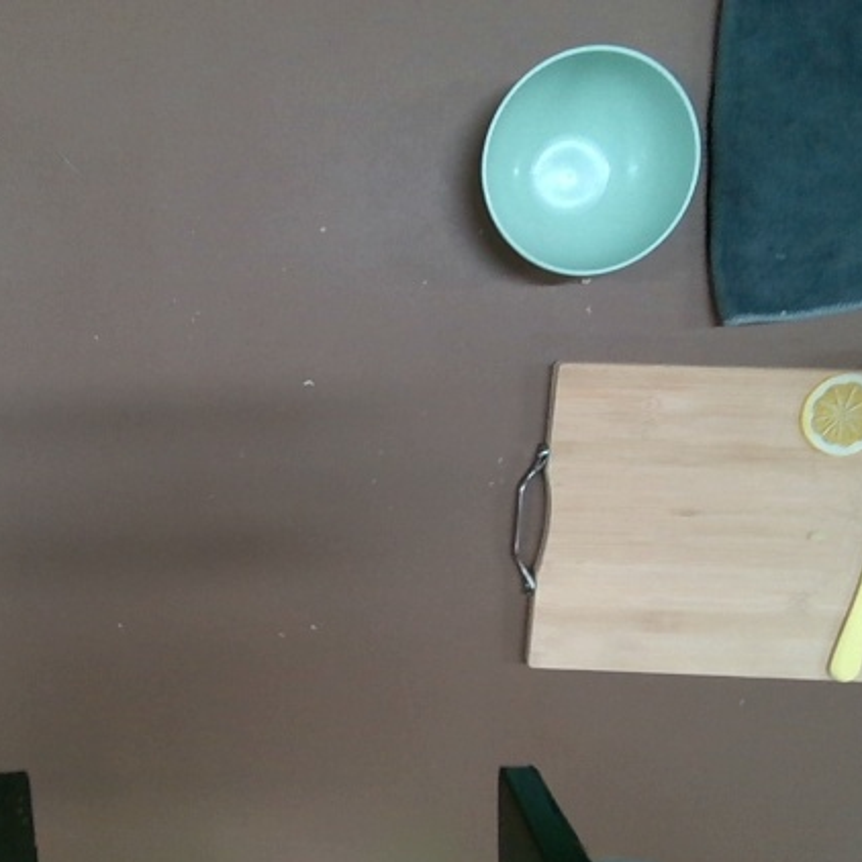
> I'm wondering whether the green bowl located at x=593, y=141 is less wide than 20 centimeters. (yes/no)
yes
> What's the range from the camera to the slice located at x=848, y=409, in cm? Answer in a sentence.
The picture puts the slice located at x=848, y=409 at a depth of 55.4 centimeters.
